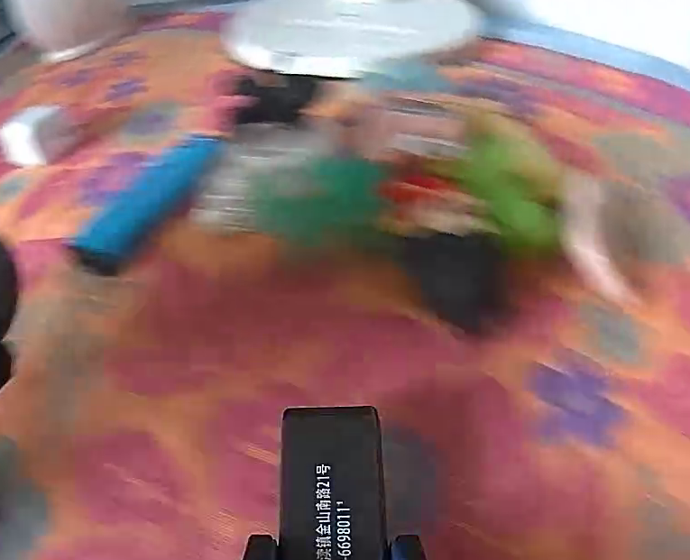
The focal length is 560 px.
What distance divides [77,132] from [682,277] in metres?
0.304

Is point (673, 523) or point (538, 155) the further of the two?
point (538, 155)

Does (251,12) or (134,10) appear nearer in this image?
(251,12)

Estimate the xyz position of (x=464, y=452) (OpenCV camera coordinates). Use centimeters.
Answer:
(3.3, 4.6, 14.4)

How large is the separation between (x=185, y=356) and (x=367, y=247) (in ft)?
0.245

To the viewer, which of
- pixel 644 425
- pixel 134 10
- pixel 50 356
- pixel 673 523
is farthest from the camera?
pixel 134 10

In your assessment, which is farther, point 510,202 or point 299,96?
point 299,96

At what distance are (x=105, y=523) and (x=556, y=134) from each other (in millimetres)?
253

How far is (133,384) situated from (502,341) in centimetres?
11.7

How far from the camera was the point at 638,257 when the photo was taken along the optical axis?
0.197m

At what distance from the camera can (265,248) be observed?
202 mm

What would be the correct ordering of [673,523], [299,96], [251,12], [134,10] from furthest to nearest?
[134,10] → [251,12] → [299,96] → [673,523]

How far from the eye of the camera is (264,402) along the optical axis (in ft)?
0.516

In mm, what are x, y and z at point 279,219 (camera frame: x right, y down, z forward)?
(-23, -22, 195)

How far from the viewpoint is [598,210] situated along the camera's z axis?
0.180m

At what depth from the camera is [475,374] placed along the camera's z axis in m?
0.162

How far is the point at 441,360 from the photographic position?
166mm

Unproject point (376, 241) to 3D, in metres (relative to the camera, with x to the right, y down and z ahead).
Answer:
(0.011, -0.014, 0.201)

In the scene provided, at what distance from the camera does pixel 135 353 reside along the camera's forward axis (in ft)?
0.566

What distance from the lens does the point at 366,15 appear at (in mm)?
331

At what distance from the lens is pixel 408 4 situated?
0.344 metres

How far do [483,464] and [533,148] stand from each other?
0.145 meters

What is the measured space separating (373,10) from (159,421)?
29.8 cm
